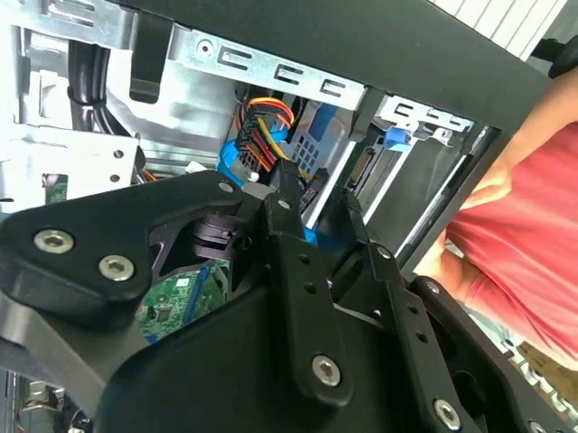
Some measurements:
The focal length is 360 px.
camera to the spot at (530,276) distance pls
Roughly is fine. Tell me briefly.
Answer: The spot at (530,276) has a depth from the camera of 67 centimetres.
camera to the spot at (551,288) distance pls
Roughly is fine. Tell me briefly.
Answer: The spot at (551,288) has a depth from the camera of 65 centimetres.
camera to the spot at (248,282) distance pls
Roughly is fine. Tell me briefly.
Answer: The spot at (248,282) has a depth from the camera of 10 centimetres.
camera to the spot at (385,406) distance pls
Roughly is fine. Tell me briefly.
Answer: The spot at (385,406) has a depth from the camera of 7 centimetres.
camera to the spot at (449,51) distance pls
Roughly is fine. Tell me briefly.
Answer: The spot at (449,51) has a depth from the camera of 16 centimetres.
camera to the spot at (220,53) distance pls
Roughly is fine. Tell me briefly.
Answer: The spot at (220,53) has a depth from the camera of 12 centimetres.
